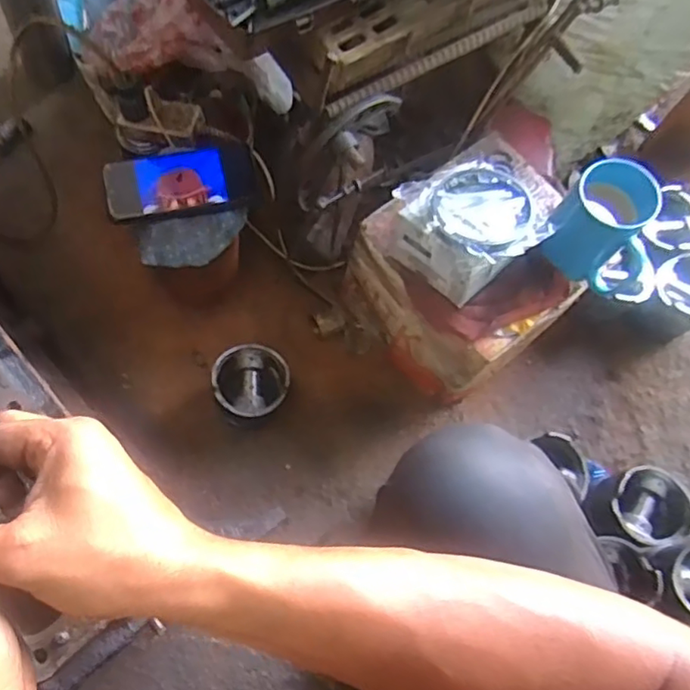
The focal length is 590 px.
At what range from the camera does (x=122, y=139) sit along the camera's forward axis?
74.3 centimetres

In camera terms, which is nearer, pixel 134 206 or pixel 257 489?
pixel 134 206

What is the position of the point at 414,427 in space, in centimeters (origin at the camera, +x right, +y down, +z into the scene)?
(8.8, 11.5, 80.5)

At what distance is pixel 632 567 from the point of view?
707 mm

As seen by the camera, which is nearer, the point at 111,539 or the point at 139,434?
the point at 111,539

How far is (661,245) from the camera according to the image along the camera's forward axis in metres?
0.909

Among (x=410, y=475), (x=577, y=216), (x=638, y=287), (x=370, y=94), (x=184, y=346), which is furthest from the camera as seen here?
(x=638, y=287)

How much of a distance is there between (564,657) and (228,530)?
466mm

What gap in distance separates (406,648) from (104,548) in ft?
0.455

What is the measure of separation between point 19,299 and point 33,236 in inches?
5.21

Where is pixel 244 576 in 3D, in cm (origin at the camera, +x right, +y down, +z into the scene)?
(-4.3, 10.0, 23.9)

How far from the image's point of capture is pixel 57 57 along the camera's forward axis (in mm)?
913

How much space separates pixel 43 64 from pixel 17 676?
3.144 feet

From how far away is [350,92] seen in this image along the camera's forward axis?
59.7 centimetres

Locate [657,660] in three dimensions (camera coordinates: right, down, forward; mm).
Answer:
(134, 138, 262)

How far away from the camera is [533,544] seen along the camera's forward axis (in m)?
0.328

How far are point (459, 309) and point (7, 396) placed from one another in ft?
1.539

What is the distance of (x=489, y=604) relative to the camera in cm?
26.5

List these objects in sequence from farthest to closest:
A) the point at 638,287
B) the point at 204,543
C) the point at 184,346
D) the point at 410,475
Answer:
1. the point at 638,287
2. the point at 184,346
3. the point at 410,475
4. the point at 204,543

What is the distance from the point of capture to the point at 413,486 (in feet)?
1.170

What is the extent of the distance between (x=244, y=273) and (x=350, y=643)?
63.0cm

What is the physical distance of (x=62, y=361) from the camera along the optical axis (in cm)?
72.6

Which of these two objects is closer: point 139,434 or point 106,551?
point 106,551
